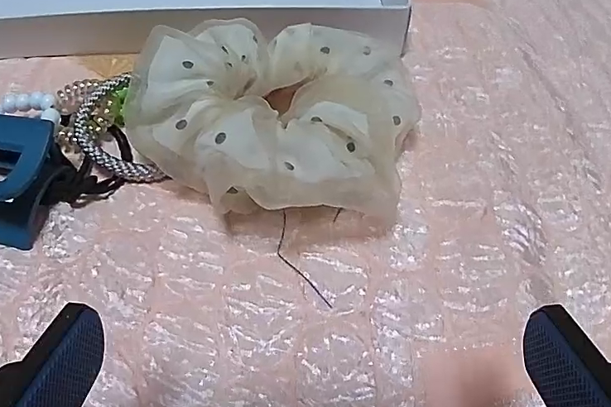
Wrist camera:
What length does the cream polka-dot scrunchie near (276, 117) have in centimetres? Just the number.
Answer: 12.6
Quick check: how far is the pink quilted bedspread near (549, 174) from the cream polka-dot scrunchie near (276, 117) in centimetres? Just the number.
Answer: 13.9
